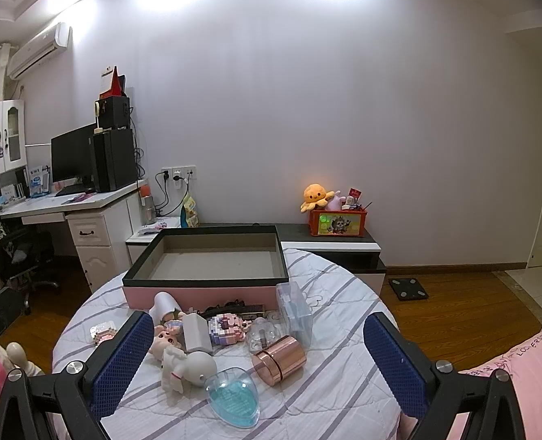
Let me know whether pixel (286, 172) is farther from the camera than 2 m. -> nope
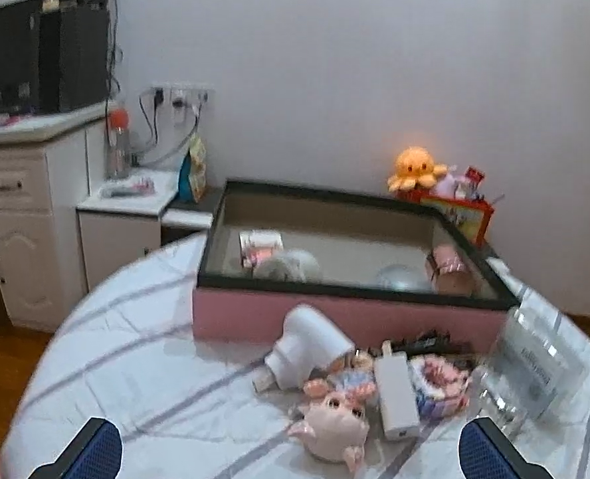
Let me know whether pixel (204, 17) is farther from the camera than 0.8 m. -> yep
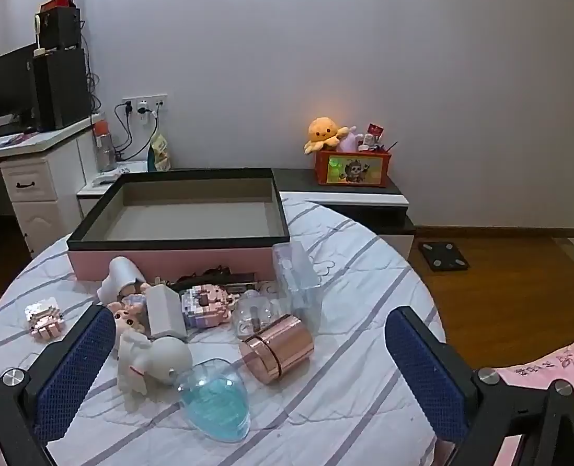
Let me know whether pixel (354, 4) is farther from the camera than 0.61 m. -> yep
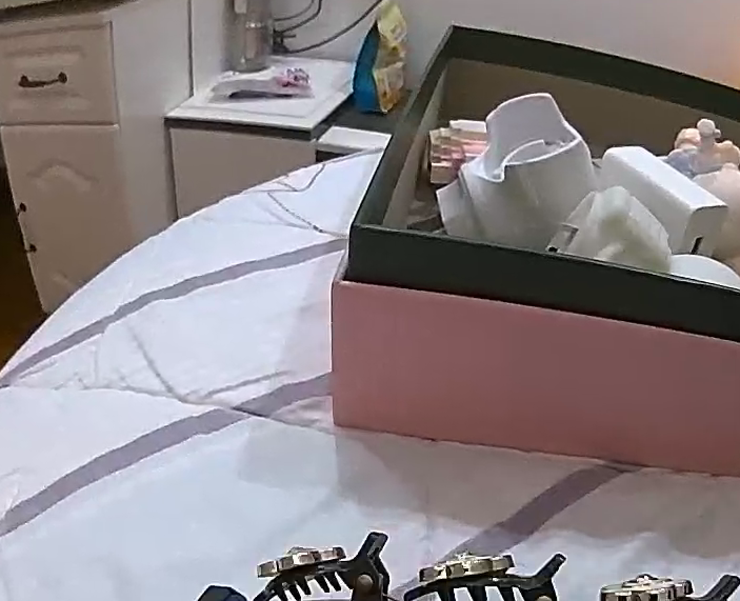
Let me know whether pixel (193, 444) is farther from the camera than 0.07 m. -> yep
